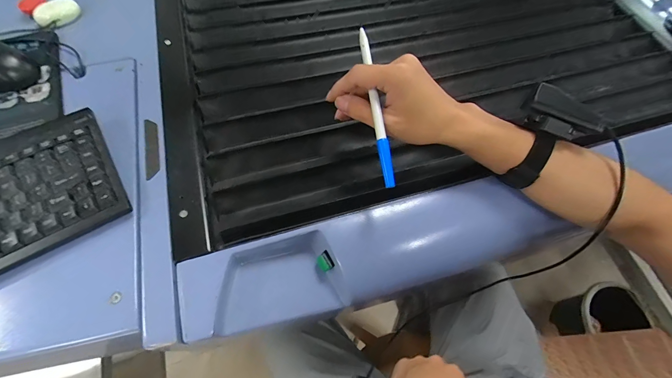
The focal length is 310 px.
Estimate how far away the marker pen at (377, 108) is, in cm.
30.2
